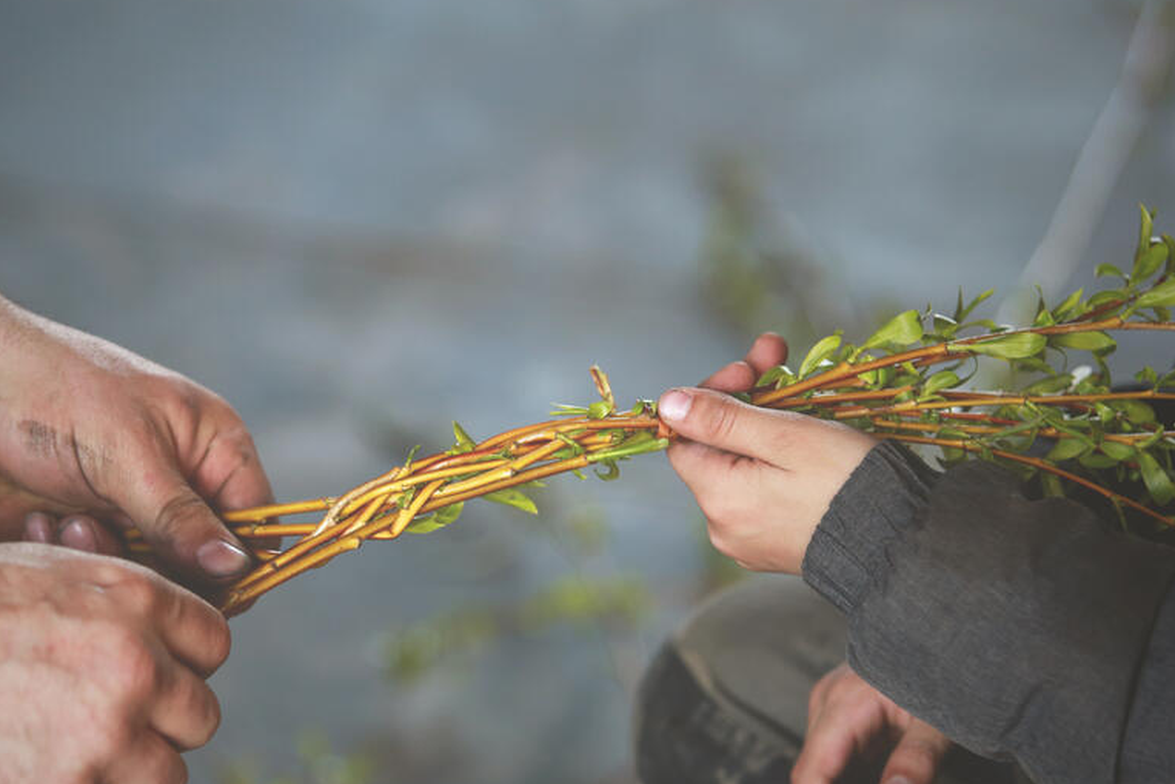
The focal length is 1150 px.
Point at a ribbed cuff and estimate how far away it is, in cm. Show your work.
Position in the image: (866, 524)
Edges: (823, 595), (909, 453)
Span in pixels = √((909 − 823)² + (595 − 453)²) = 166 px
Real span ≈ 5.7 cm
Depth = focal length × real span / span in pixels = 1150 × 5.7 / 166 = 39.5 cm
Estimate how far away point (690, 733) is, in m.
0.536
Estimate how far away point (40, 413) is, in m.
0.452
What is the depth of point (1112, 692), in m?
0.368
